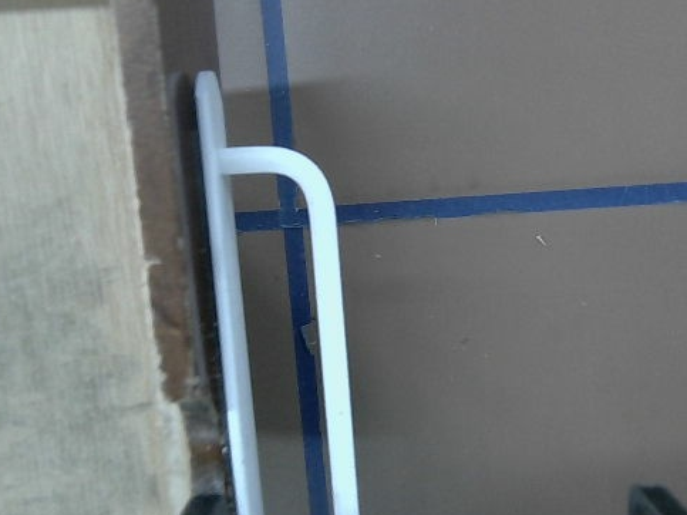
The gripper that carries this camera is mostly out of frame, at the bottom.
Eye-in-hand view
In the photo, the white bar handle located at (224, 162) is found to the left of the gripper.
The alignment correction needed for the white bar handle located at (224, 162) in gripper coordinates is 4.8 cm left and 8.3 cm up.
